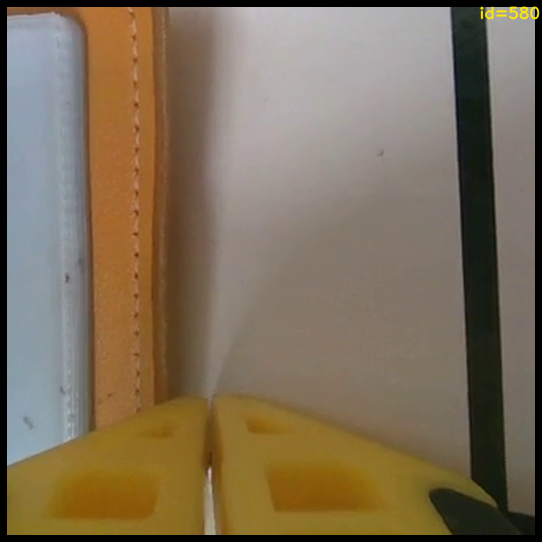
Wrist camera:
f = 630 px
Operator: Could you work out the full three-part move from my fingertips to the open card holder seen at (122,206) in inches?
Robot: 0.5 in to the left / 1.3 in up / 0.3 in forward
